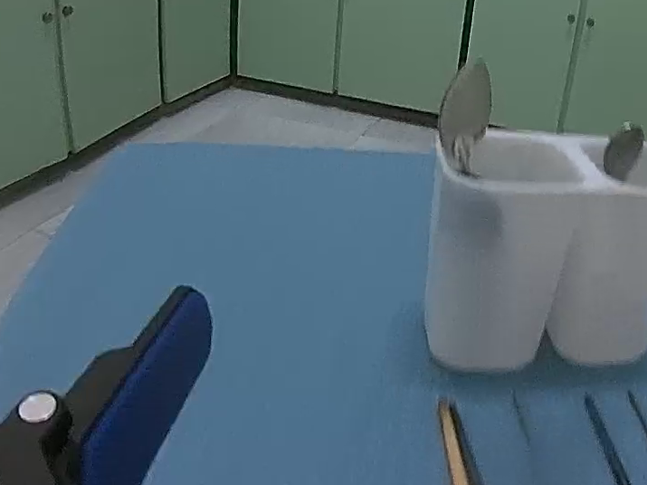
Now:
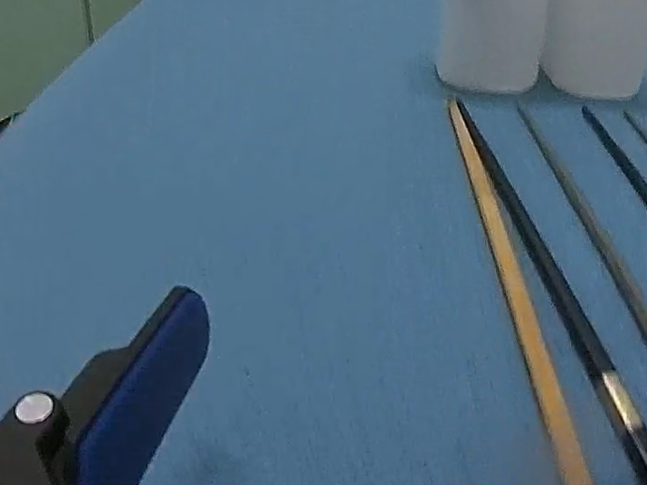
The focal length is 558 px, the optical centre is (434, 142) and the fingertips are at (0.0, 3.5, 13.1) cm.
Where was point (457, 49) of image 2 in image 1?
[451, 325]
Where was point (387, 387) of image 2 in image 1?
out of view
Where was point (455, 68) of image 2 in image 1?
[448, 344]
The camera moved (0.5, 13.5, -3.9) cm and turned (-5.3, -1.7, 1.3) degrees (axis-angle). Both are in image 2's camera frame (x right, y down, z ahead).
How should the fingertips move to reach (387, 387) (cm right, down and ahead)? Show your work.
In image 1: out of view, so can't triangulate
Depth ≈ 15.2 cm
Right of the camera ≈ -1.4 cm
Down from the camera ≈ 7.2 cm
Offset = (right, down, depth) - fingertips = (-1.4, 7.2, 15.2) - (0.0, 3.5, 13.1) = (-1.4, 3.7, 2.1) cm
Is that point where the fingertips would close? no
